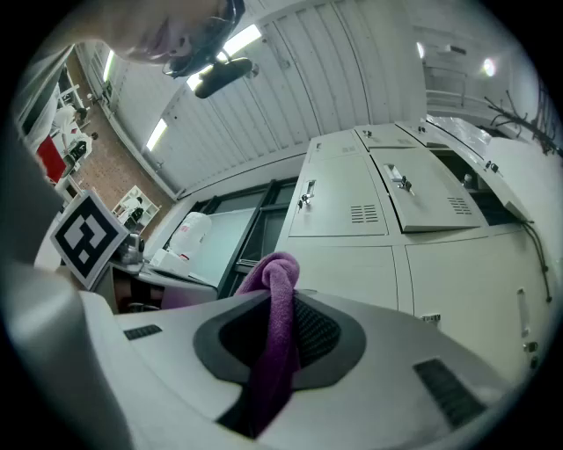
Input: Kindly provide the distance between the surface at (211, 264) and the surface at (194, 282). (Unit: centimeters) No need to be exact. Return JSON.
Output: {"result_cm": 177}
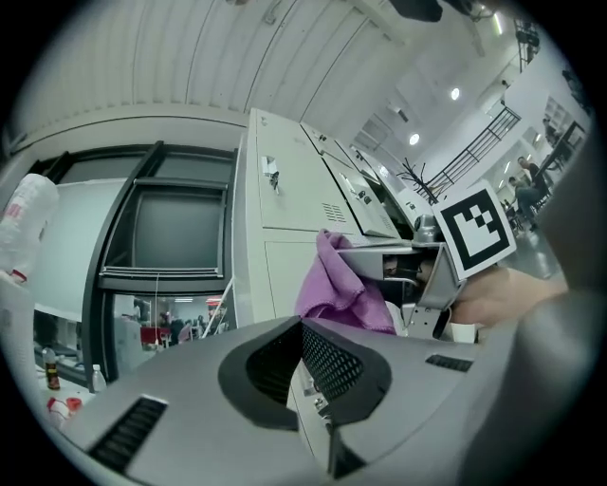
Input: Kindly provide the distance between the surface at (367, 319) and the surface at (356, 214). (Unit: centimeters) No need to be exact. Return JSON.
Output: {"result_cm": 35}
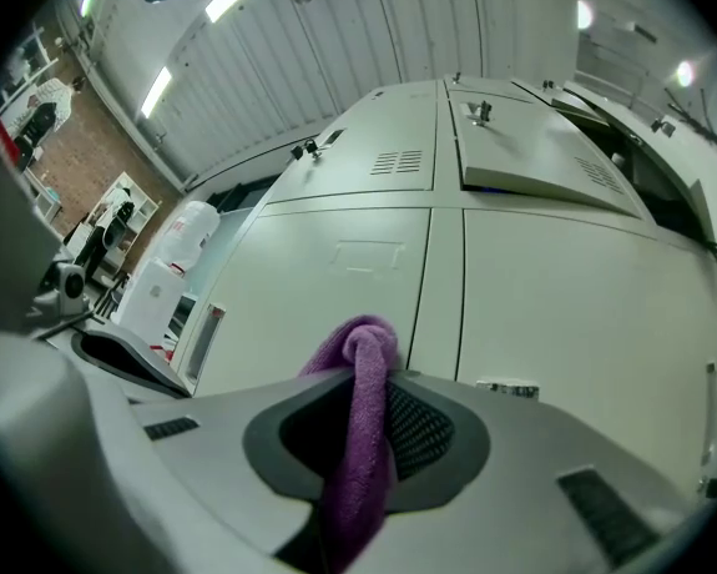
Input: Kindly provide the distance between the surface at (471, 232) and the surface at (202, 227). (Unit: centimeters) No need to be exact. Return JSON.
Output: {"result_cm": 142}
